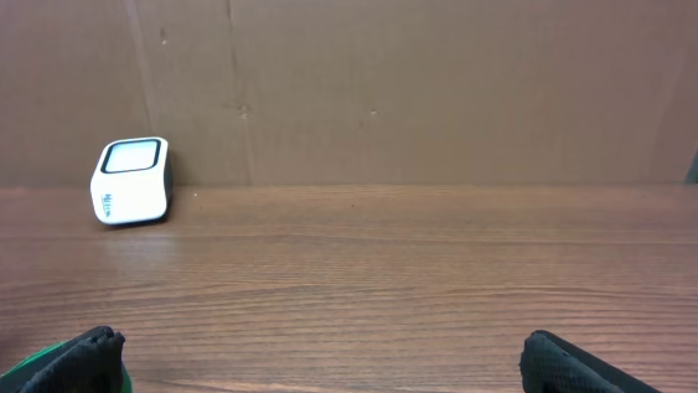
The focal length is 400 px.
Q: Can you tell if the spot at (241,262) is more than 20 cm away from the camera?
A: Yes
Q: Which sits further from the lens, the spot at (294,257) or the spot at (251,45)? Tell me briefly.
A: I'd go with the spot at (251,45).
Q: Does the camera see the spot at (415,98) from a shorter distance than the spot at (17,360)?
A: No
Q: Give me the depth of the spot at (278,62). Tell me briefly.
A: The spot at (278,62) sits about 57 cm away.
